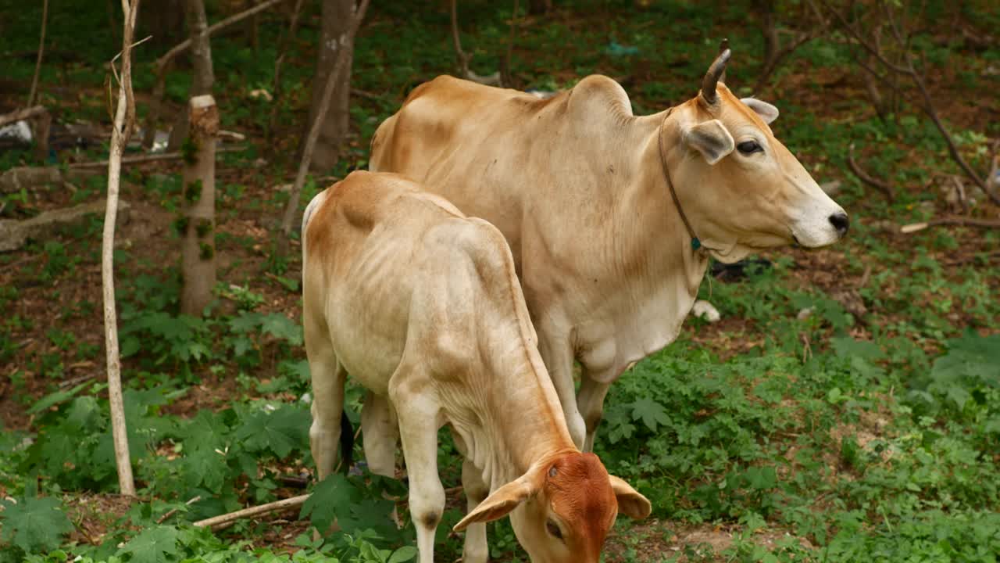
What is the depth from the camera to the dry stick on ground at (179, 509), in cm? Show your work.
Opposite edges: (155, 519), (202, 497)
Real span across the line of sight ≈ 24.5 cm
Span in the image = sqrt((202 - 155)^2 + (519 - 497)^2) = 52 px
Focal length ≈ 2260 px
Distance from the camera = focal length * real span / span in the image = 2260 * 24.5 / 52 = 1064.8 cm
